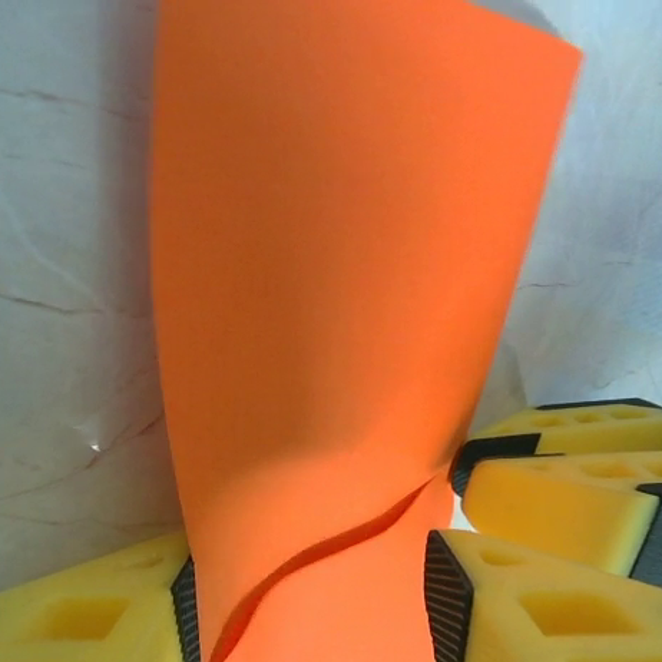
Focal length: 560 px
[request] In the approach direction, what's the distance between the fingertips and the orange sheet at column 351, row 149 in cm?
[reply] 2.4 centimeters
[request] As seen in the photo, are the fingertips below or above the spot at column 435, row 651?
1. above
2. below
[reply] 1
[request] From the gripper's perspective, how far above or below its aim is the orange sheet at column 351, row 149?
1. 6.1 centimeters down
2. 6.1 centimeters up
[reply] 2
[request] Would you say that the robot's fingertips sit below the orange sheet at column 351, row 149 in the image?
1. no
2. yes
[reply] 2
